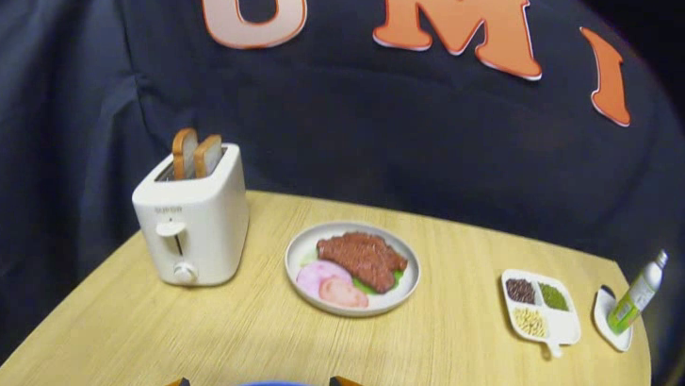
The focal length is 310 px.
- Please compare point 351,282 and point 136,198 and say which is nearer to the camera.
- point 136,198
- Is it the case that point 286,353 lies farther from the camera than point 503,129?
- no
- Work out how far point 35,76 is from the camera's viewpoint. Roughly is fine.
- roughly 409 millimetres
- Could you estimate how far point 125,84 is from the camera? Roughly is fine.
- roughly 639 millimetres
